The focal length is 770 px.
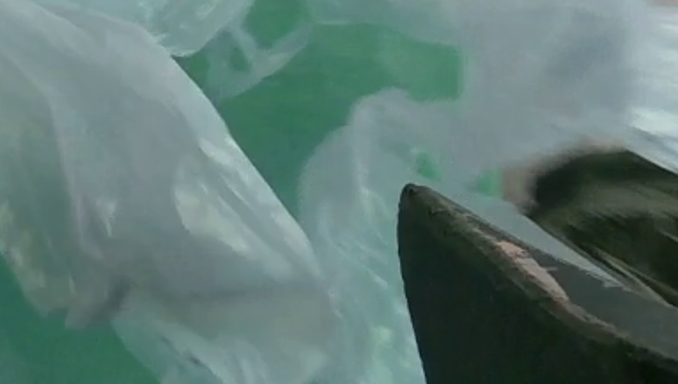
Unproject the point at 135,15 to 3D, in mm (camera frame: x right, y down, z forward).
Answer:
(-51, -44, 184)

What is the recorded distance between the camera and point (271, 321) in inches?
7.04

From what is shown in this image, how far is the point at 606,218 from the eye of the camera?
6.00 inches

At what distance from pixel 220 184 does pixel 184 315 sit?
3.5 cm

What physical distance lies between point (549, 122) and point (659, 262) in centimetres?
3.3

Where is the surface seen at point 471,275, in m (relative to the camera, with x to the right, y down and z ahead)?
(0.018, 0.012, 0.118)

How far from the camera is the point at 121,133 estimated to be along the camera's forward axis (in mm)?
155

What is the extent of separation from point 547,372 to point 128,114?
0.095 metres

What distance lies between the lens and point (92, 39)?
0.148 metres

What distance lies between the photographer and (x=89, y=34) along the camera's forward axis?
14.7cm

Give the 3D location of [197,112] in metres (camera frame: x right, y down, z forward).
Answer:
(-0.029, -0.016, 0.156)

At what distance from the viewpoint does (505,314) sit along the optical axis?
107mm

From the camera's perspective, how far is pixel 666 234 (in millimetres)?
152

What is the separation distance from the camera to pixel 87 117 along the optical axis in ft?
0.501

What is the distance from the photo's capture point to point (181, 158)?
158mm
